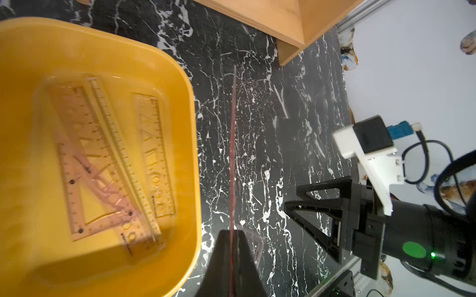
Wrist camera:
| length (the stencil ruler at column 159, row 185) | 156 mm |
